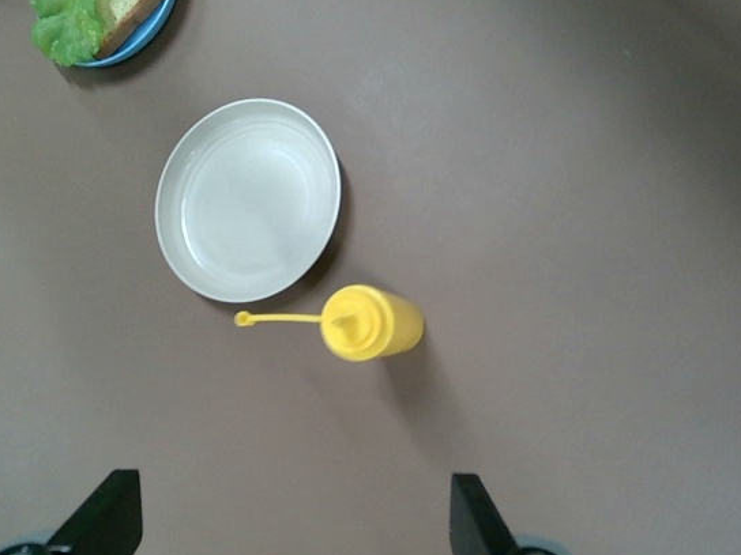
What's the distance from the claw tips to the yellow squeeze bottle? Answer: Estimated at 165 mm.
